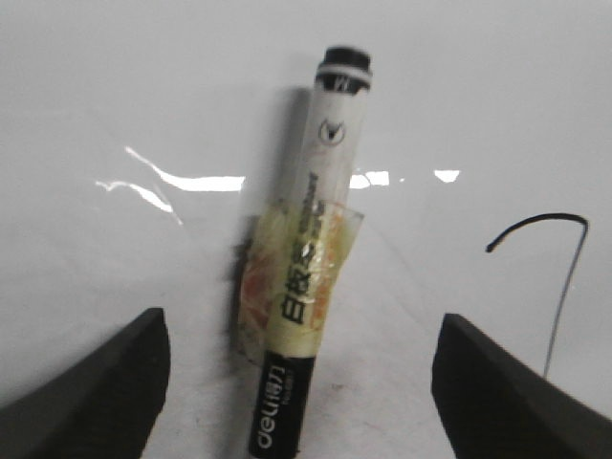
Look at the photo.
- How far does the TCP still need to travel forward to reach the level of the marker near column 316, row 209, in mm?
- ~15 millimeters.
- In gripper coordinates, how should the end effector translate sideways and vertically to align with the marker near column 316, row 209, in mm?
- Right by 3 millimeters, up by 30 millimeters.
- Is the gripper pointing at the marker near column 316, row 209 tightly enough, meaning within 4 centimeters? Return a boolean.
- True
